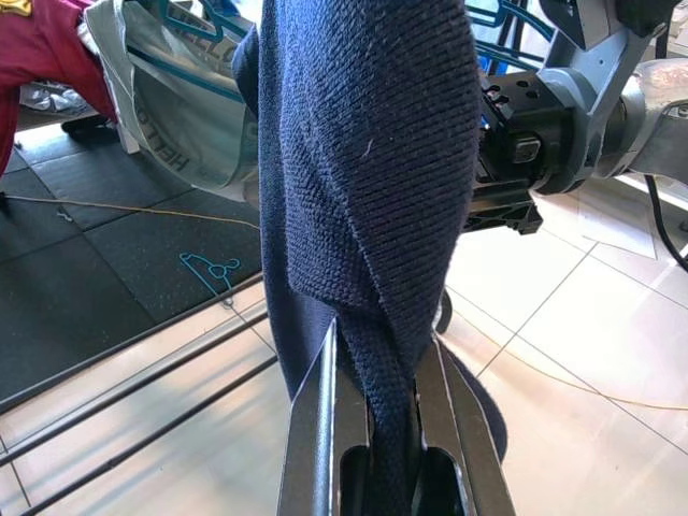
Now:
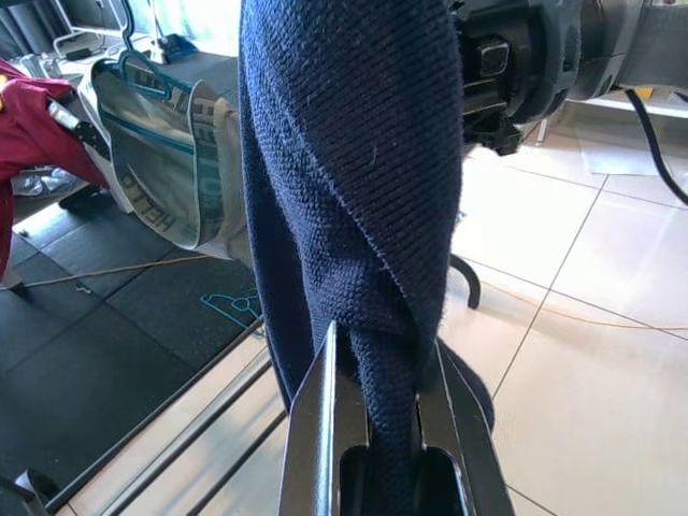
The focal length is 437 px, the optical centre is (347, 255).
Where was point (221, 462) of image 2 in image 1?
[158, 418]
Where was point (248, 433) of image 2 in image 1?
[192, 397]
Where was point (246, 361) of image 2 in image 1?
[208, 327]
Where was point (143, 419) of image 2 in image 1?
[91, 357]
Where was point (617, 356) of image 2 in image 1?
[562, 413]
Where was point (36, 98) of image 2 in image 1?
[67, 13]
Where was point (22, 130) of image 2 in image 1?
[44, 41]
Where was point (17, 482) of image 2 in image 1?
out of view
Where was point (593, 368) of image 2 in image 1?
[537, 418]
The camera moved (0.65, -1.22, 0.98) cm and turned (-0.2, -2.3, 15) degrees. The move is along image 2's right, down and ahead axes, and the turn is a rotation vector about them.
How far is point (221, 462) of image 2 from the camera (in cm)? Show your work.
Same point in image 1: (158, 418)
Lens distortion: small
Corrected for the turn = (158, 418) rotated by (0.2, 2.3, -15) degrees = (226, 454)
Shift in y = 454 - 462 = -8 px, too small to triangulate
Estimated depth ~ 96.1 cm
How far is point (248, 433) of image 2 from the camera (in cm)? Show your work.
Same point in image 1: (192, 397)
Lens distortion: small
Corrected for the turn = (192, 397) rotated by (0.2, 2.3, -15) degrees = (253, 426)
Shift in y = 426 - 433 = -7 px, too small to triangulate
Estimated depth ~ 100.5 cm
